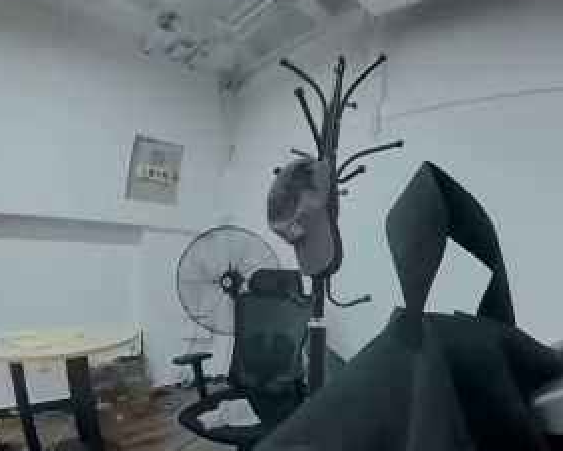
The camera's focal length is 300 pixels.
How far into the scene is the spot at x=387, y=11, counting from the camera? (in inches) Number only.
74.7
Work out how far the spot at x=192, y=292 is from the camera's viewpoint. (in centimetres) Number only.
234.4
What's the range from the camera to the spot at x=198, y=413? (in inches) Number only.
51.1
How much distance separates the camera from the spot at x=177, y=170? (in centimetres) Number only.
310.3
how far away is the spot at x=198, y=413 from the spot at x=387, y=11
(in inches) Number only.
103.2
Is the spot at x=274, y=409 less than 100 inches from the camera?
Yes.
